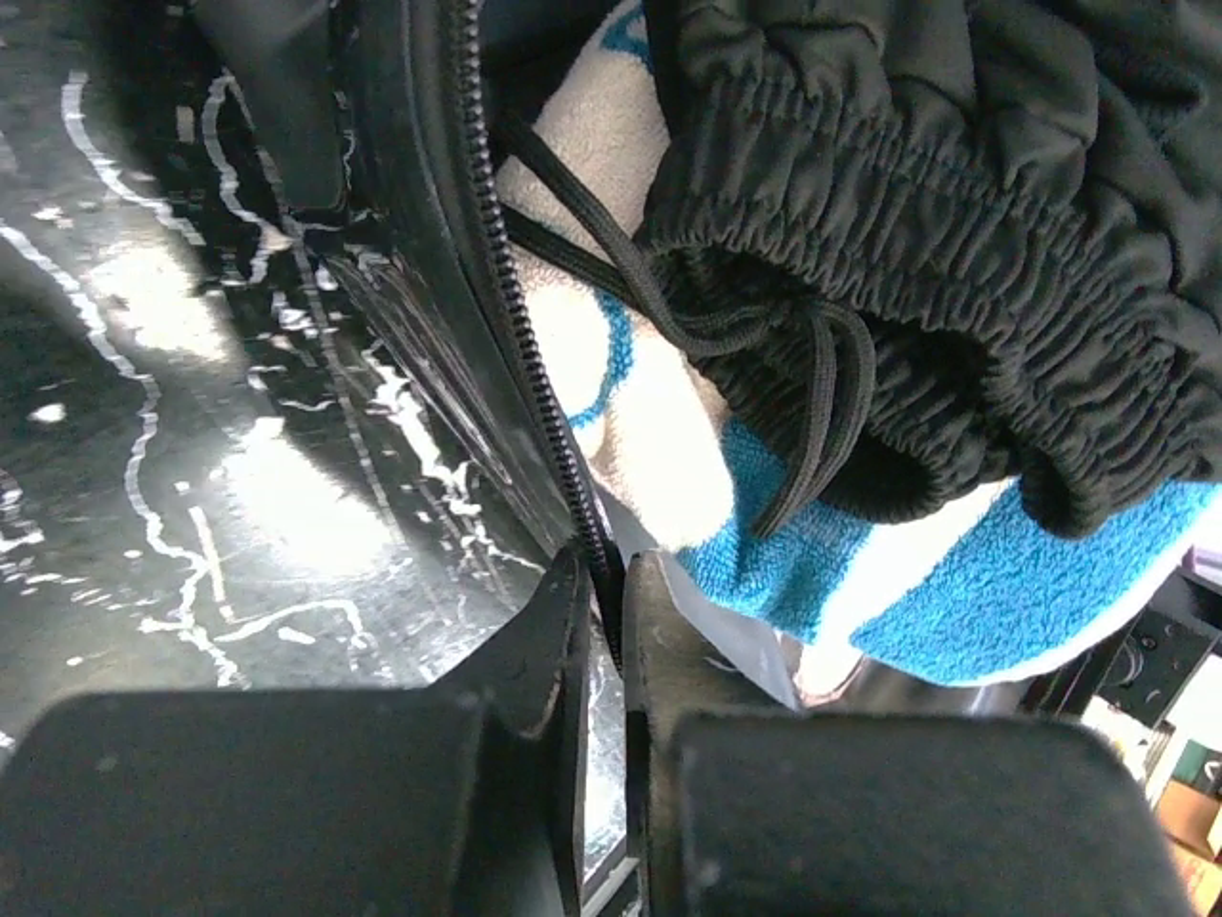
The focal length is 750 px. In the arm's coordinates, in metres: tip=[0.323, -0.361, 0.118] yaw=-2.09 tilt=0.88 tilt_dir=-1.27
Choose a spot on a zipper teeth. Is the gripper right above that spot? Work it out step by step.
Zipper teeth: pixel (575, 491)
Going straight down, the gripper lands at: (386, 456)
Error right in the picture ≈ -0.018 m, ignoring height (the point only appears right of the landing spot because of the viewpoint)
Error up in the picture ≈ 0.022 m, ignoring height (the point only appears below the landing spot because of the viewpoint)
Picture right, in the arm's axes = (cos(yaw), sin(yaw)) = (cos(-2.09), sin(-2.09)) = (-0.496, -0.868)
Picture up, in the arm's axes = (-sin(yaw), cos(yaw)) = (0.868, -0.496)
Move = error right × picture right + error up × picture up = -0.018 × (-0.496, -0.868) + 0.022 × (0.868, -0.496) = (0.028, 0.005) m
Goal = tip + move = (0.323, -0.361) + (0.028, 0.005) = (0.351, -0.356) m
Length of the move = √(0.028² + 0.005²) = 0.028 m
Lined up (within 0.02 m)? 0.028 ≥ 0.02, so no
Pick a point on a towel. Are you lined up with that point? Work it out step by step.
Towel: pixel (965, 593)
Going straight down, the gripper lands at: (386, 456)
Error right in the picture ≈ 0.128 m
Error up in the picture ≈ -0.037 m
Picture right, in the arm's axes = (cos(yaw), sin(yaw)) = (cos(-2.09), sin(-2.09)) = (-0.496, -0.868)
Picture up, in the arm's axes = (-sin(yaw), cos(yaw)) = (0.868, -0.496)
Move = error right × picture right + error up × picture up = 0.128 × (-0.496, -0.868) + (-0.037) × (0.868, -0.496) = (-0.096, -0.093) m
Goal = tip + move = (0.323, -0.361) + (-0.096, -0.093) = (0.227, -0.454) m
Length of the move = √((-0.096)² + (-0.093)²) = 0.134 m
Lined up (within 0.02 m)? 0.134 ≥ 0.02, so no
